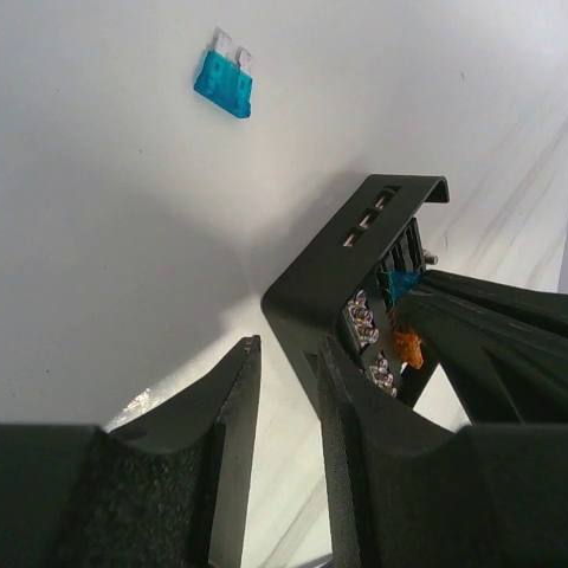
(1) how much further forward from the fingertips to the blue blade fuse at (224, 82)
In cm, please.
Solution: 4.8 cm
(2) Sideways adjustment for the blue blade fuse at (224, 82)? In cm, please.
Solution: 1.2 cm to the left
